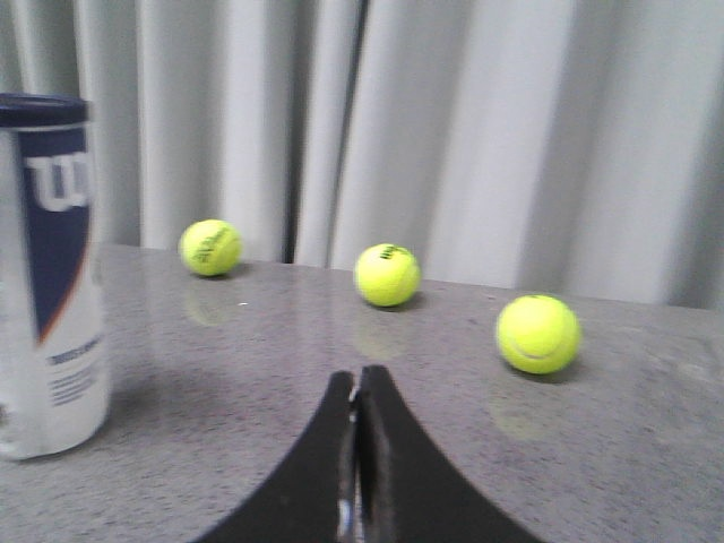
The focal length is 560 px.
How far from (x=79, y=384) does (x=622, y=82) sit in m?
0.593

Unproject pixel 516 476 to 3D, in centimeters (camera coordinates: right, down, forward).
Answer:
(9.9, 13.7, 35.1)

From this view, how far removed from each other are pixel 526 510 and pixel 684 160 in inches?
17.75

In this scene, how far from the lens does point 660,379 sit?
47.9 centimetres

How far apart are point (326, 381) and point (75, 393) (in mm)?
181

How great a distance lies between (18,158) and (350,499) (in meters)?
0.280

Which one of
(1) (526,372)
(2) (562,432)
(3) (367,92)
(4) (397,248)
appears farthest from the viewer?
(3) (367,92)

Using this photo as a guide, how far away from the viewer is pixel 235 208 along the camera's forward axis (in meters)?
0.706

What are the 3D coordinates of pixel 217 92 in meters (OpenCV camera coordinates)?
(-0.171, -0.202, 0.680)

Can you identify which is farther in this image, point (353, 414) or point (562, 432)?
point (562, 432)

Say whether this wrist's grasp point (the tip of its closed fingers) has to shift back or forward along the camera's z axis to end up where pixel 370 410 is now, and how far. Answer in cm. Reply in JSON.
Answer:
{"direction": "back", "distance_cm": 2.4}

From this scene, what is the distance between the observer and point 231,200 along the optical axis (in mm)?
707

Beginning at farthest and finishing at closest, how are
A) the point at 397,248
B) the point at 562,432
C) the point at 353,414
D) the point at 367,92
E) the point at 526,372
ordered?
the point at 367,92 > the point at 397,248 > the point at 526,372 > the point at 562,432 > the point at 353,414

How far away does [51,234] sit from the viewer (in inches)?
11.87

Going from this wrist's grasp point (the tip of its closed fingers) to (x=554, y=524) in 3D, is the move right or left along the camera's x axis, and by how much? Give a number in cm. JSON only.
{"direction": "right", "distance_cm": 10.7}

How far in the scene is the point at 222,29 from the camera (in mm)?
648

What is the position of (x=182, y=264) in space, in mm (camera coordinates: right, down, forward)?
(-216, 7, 687)

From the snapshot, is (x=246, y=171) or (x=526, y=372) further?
(x=246, y=171)

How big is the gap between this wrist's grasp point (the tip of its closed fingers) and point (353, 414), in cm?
2.6

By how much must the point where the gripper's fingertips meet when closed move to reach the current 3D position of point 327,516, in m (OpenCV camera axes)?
(-0.007, -0.002, -0.052)

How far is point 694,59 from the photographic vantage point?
1.884ft

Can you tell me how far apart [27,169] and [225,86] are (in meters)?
0.416

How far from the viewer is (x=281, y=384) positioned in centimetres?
43.9

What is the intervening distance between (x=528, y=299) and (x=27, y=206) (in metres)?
0.365

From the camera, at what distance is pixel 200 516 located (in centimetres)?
30.8

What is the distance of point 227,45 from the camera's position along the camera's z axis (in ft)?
2.127

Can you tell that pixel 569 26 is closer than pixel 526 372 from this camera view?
No
